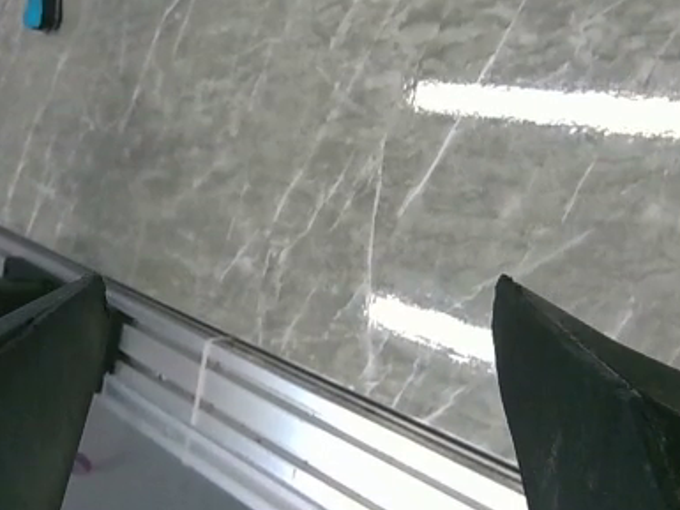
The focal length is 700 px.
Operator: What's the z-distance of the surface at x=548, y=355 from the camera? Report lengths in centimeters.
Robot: Roughly 11 cm.
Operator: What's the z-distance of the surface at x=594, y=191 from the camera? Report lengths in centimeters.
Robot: Looks like 32 cm.
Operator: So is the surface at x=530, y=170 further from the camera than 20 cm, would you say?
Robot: Yes
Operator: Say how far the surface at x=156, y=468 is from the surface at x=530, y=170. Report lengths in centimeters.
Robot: About 35 cm.
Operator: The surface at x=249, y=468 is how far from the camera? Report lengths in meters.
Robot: 0.45 m from the camera.
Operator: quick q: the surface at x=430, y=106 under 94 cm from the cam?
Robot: Yes
